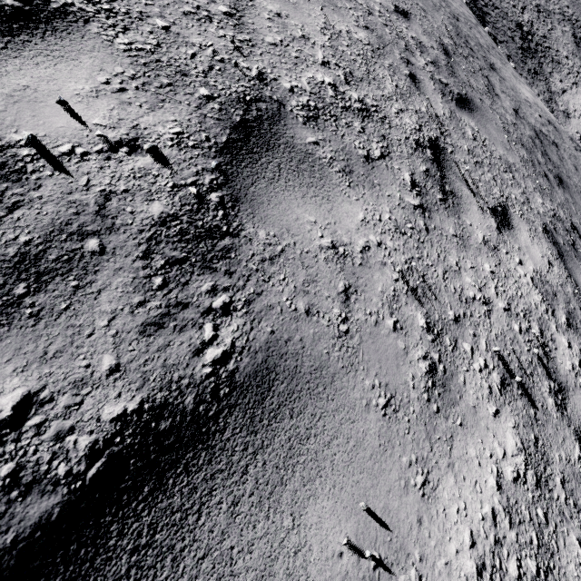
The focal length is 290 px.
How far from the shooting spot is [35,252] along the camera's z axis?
96 centimetres

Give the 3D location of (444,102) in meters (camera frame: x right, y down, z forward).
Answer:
(2.06, -2.52, 3.89)

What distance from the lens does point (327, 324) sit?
4.64 ft

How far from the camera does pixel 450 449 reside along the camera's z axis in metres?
1.49

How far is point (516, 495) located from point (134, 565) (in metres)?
1.84

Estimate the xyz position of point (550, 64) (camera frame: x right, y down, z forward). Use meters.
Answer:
(37.97, -33.06, 42.41)

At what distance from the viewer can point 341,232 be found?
174 centimetres

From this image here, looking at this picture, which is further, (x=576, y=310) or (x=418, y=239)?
(x=576, y=310)

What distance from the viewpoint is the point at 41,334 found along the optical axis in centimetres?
88

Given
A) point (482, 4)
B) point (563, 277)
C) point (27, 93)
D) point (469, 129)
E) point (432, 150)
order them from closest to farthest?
point (27, 93) → point (432, 150) → point (563, 277) → point (469, 129) → point (482, 4)

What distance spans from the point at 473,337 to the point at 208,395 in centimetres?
183

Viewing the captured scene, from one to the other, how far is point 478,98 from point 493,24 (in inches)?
1795

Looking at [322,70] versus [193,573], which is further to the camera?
[322,70]

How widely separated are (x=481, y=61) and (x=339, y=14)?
21.6ft

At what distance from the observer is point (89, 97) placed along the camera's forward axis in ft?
4.18

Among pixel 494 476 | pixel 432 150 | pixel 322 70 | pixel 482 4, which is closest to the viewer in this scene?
pixel 494 476

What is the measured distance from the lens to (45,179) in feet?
3.48

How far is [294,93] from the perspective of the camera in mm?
2082

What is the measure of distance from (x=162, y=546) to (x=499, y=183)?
4625mm

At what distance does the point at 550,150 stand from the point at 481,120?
5.24 metres

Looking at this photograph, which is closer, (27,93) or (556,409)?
(27,93)

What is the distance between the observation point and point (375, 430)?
4.32 ft

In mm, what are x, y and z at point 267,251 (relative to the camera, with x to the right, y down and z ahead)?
(-112, -186, 1403)
